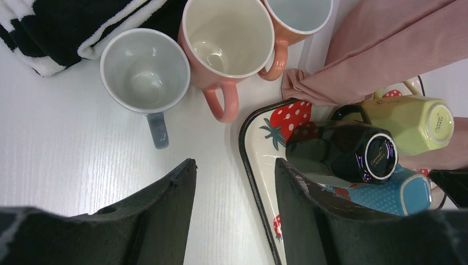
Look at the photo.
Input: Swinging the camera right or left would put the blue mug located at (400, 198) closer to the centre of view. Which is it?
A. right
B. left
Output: A
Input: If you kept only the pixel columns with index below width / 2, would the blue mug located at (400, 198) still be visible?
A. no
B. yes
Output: A
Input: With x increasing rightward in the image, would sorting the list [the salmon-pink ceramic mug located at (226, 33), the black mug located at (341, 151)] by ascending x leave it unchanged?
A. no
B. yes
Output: B
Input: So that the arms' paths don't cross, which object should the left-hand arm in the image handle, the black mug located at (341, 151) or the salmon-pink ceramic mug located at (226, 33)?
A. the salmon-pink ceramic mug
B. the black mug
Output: A
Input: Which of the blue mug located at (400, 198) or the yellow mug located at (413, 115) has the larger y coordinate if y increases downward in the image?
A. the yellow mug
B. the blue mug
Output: B
